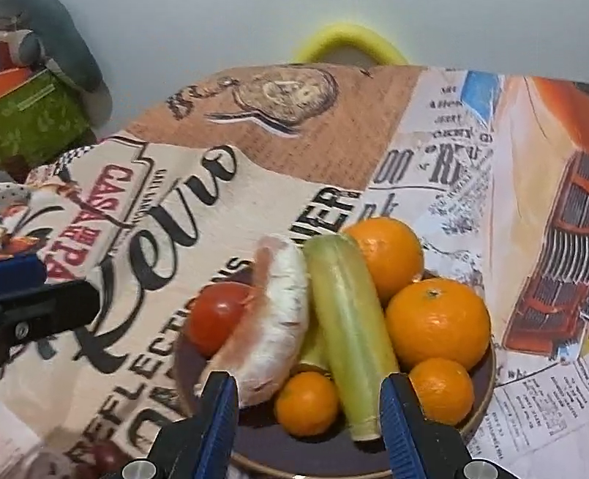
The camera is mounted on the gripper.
<question>Which is more close to camera, the grey plush toy near (39, 26) or the long green fruit near (347, 334)?</question>
<answer>the long green fruit</answer>
<question>how far away is the grey plush toy near (39, 26) from the long green fruit near (347, 334)
Measure in cm. Roughly is fine. Don't use digits.</question>
<answer>one hundred fifty-six centimetres</answer>
<question>How far does the camera sit from the dark plate near (319, 455), in cm? Roughly is fine. Don't use digits.</question>
<answer>twenty-one centimetres</answer>
<question>Next: depth of the green box near (16, 121) minus depth of the surface at (465, 21). Measure in cm. Roughly is fine. Don't use digits.</question>
<answer>seventeen centimetres</answer>
<question>Which one's nearer, the surface at (242, 380) or the surface at (491, 296)?</question>
<answer>the surface at (242, 380)</answer>
<question>Please tell me the depth of the surface at (78, 253) as seen from the camera. Measure in cm. Roughly is fine. Don't use digits.</question>
<answer>thirty-nine centimetres</answer>
<question>70 centimetres — is the surface at (456, 108) closer than that to the camera? Write 1 for yes and 0 for no.</question>
<answer>1</answer>
